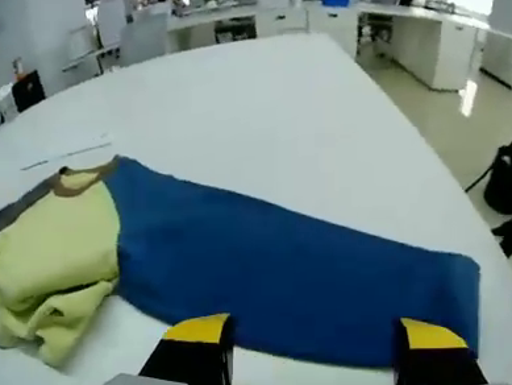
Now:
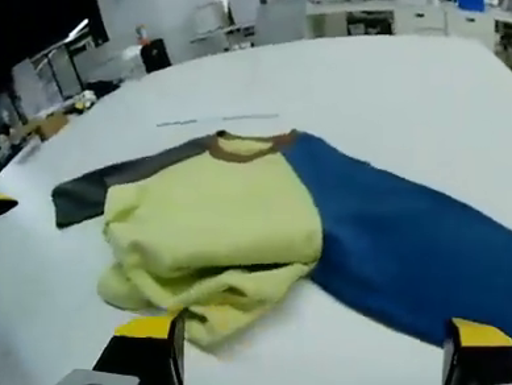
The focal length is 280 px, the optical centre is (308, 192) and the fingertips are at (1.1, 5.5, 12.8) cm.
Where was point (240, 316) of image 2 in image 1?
[68, 334]
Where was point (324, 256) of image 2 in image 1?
[121, 271]
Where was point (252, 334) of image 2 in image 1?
[83, 348]
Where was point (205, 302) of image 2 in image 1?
[42, 326]
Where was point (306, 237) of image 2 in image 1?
[103, 257]
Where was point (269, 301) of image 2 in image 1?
[85, 317]
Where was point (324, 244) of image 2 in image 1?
[119, 260]
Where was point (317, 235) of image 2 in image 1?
[113, 253]
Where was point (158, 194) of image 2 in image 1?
[15, 238]
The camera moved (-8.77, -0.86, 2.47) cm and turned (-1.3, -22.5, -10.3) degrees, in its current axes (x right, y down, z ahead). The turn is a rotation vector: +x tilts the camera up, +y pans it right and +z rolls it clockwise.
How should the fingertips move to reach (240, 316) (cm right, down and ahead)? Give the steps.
Same point in image 1: (68, 334)
Lens distortion: too large to triangulate
Estimated depth ≈ 17.0 cm
Right of the camera ≈ -4.5 cm
Down from the camera ≈ 8.3 cm
Offset = (right, down, depth) - fingertips = (-4.5, 8.3, 17.0) - (1.1, 5.5, 12.8) = (-5.6, 2.8, 4.2) cm
Between the fingers? no
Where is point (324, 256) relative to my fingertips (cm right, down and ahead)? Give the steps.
Same point in image 1: (121, 271)
Lens distortion: too large to triangulate
Estimated depth ≈ 20.5 cm
Right of the camera = (x - centre x) · depth / focal length = (324 - 308) · 20.5 / 280 = 1.2 cm
Down from the camera = (y - centre y) · depth / focal length = (256 - 192) · 20.5 / 280 = 4.7 cm
Offset = (right, down, depth) - fingertips = (1.2, 4.7, 20.5) - (1.1, 5.5, 12.8) = (0.1, -0.8, 7.7) cm
Between the fingers? no
